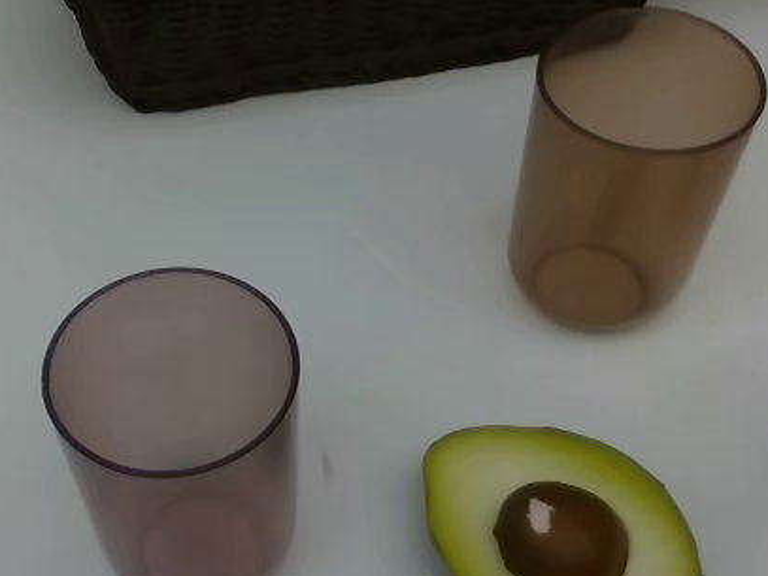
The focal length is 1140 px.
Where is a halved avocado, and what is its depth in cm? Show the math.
Pixel: (565, 535)
Endpoints: (434, 541), (693, 541)
Size in pixels = 693 − 434 = 259 px
Physical size ≈ 7.6 cm
Depth = focal length × physical size ÷ size in pixels = 1140 × 7.6 ÷ 259 = 33.5 cm
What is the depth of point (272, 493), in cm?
33.6
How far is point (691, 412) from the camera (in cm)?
41.6
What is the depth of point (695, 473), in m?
0.402
